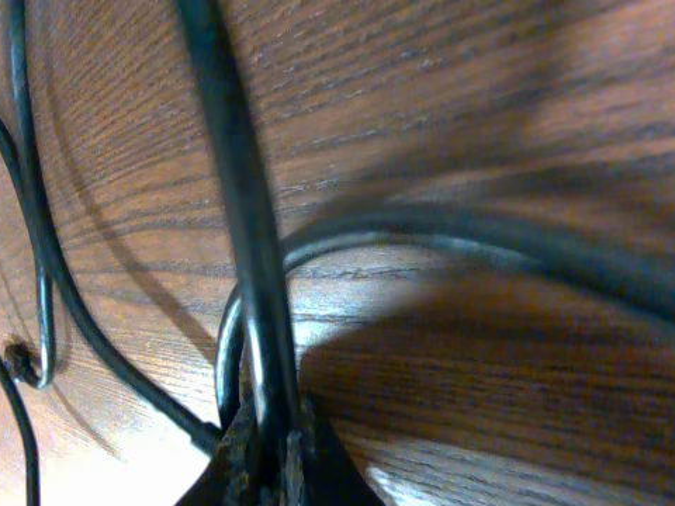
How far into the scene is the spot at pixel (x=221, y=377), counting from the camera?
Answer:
About 10.5 cm
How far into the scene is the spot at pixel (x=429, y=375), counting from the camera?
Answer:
About 7.7 cm
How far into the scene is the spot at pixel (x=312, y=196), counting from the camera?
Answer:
About 8.2 cm
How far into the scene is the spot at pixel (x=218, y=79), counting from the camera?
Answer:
About 7.8 cm
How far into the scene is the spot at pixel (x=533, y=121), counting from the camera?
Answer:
About 5.8 cm
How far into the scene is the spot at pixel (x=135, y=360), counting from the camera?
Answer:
About 14.5 cm
